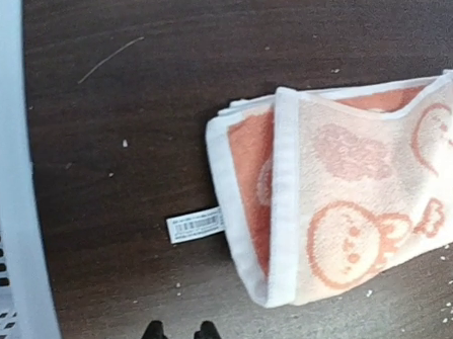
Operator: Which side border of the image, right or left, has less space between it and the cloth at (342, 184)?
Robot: right
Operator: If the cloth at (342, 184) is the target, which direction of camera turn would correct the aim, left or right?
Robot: right
